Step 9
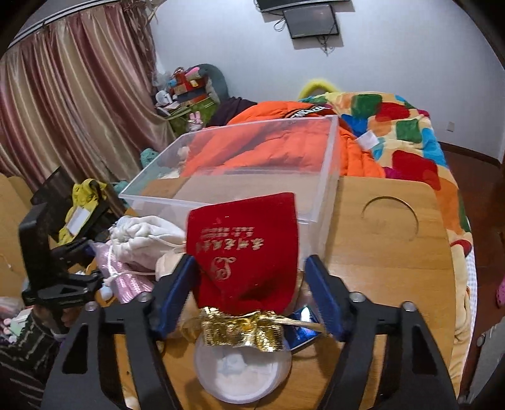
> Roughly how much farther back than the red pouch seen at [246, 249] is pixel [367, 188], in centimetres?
10.6 cm, approximately.
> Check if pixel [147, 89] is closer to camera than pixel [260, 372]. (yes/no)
No
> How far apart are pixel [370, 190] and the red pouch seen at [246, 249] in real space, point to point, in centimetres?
About 18.6 cm.
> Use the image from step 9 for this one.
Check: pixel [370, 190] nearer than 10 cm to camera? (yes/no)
No
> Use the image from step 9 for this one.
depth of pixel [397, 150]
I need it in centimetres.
Close to 43.8 cm.
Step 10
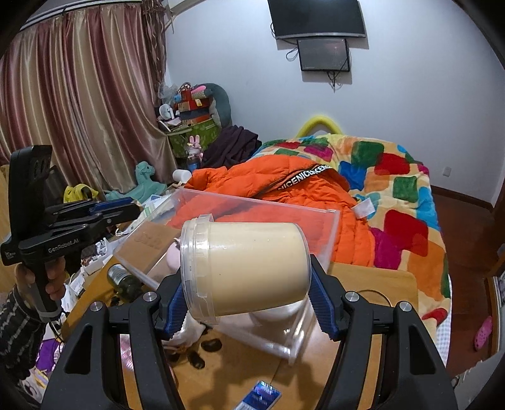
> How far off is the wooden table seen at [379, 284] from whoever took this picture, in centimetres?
It's 20.0 cm away.
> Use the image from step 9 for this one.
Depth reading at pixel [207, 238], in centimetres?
10.7 cm, roughly.
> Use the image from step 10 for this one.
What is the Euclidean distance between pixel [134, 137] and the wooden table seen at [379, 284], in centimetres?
Just about 208.8 cm.
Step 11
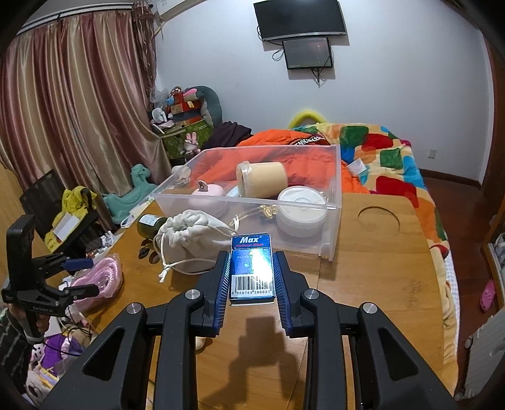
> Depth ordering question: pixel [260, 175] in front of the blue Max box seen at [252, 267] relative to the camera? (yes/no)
No
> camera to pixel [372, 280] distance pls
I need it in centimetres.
Its depth is about 17.4 cm.
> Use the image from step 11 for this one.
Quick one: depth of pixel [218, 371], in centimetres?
About 13.2 cm.
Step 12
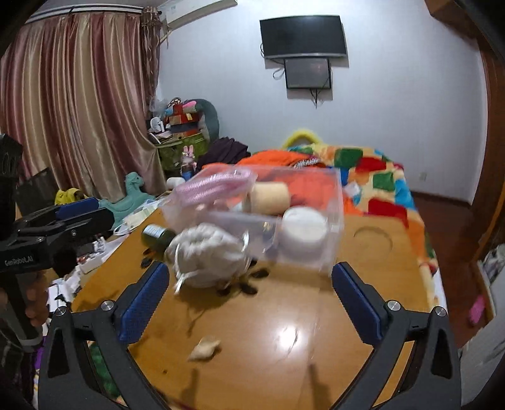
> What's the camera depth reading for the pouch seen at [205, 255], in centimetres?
Depth: 18.7 cm.
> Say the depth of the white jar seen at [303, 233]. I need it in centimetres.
The camera is 20.4 cm from the white jar seen at [303, 233].
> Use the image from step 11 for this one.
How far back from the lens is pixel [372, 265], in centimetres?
Around 18.8 cm.
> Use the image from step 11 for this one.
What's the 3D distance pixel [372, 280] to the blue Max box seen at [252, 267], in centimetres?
That's roughly 15.5 cm.
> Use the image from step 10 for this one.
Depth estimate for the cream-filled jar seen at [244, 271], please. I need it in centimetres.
About 8.0 cm.
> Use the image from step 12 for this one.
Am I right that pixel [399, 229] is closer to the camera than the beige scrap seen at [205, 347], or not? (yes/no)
No
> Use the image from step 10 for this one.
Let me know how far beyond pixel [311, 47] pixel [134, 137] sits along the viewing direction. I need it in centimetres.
It's 54.6 cm farther away.
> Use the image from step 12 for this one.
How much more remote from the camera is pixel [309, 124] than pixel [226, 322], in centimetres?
Something like 145.0 cm.
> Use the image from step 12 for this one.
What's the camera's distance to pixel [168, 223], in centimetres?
Pixel [168, 223] sits about 29.1 cm away.
